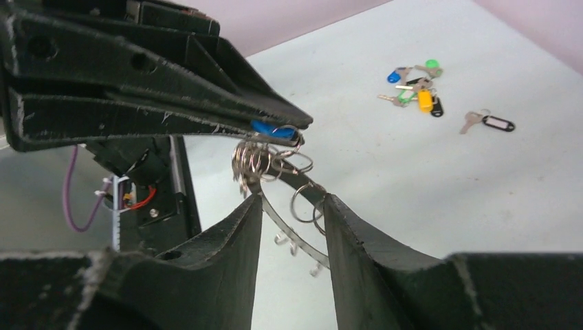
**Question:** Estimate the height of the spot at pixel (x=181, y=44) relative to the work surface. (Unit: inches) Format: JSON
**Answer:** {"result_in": 13.7}

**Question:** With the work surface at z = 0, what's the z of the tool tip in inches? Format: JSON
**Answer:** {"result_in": 11.9}

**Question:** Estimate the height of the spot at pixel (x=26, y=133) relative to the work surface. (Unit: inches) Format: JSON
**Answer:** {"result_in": 14.3}

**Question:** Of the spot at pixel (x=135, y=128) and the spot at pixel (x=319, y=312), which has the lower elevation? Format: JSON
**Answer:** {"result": "spot at pixel (x=319, y=312)"}

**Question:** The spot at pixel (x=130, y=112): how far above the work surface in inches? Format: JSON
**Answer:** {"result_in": 13.8}

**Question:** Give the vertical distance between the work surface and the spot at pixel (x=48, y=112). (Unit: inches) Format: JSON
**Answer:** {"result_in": 14.4}

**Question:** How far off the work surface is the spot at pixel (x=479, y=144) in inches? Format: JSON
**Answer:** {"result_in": 0.0}

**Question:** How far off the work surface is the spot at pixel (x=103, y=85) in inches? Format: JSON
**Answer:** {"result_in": 14.4}

